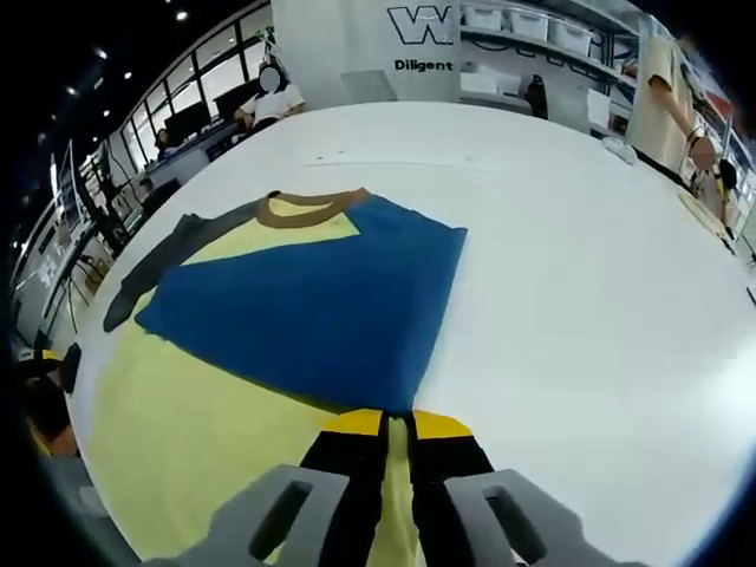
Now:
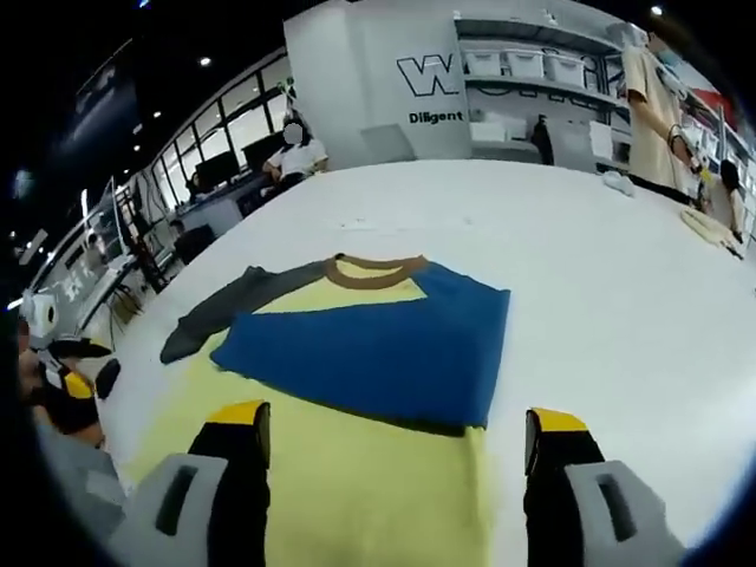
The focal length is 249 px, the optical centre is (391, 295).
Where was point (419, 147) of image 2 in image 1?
[403, 92]
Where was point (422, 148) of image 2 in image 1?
[405, 93]
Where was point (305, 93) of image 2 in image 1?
[285, 40]
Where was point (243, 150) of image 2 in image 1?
[216, 100]
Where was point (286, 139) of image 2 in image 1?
[262, 85]
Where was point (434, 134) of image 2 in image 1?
[420, 81]
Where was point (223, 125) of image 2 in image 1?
[196, 78]
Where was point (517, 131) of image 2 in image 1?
[510, 88]
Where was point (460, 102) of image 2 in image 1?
[451, 52]
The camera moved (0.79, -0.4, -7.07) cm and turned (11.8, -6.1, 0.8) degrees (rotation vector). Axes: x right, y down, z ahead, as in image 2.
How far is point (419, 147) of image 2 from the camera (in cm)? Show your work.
In image 1: (403, 92)
Lens distortion: too large to triangulate
Estimated depth ~ 218.5 cm
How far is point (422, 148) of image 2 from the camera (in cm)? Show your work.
In image 1: (405, 93)
Lens distortion: too large to triangulate
Estimated depth ~ 218.7 cm
